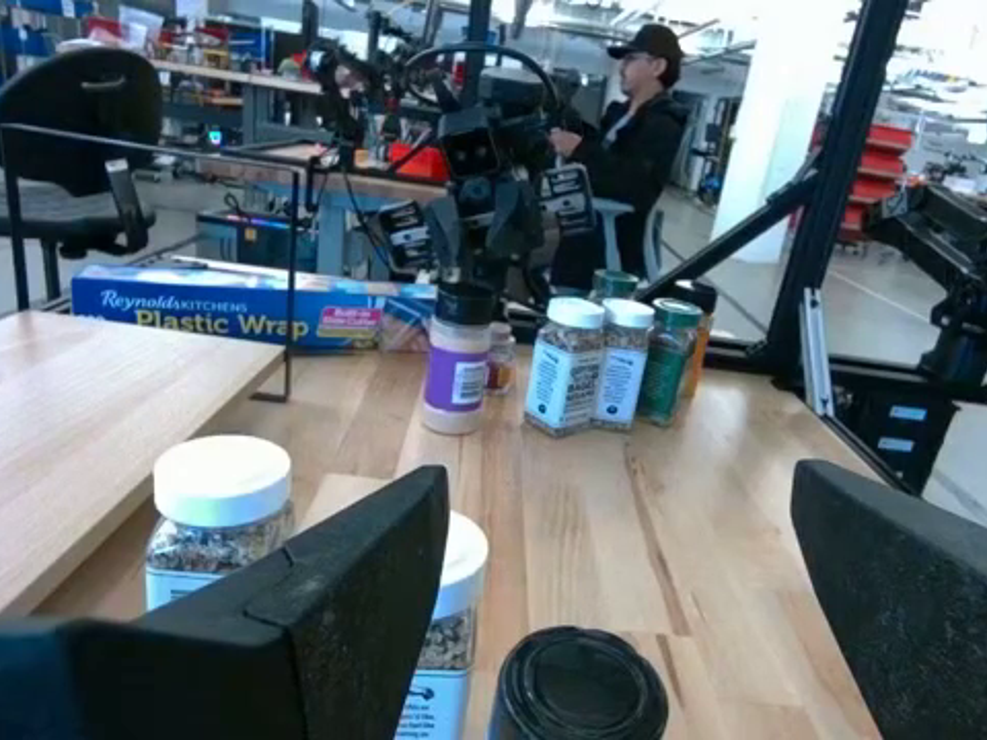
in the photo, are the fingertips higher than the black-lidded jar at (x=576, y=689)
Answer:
Yep.
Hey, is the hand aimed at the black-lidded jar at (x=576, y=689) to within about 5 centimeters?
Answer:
Nope
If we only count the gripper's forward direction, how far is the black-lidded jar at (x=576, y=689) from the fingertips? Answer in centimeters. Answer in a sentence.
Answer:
Only counting the approach direction, the black-lidded jar at (x=576, y=689) is forward of the fingertip plane by 5.0 centimeters.
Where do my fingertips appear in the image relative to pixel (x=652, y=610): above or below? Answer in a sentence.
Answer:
In the image, the fingertips are above pixel (x=652, y=610).
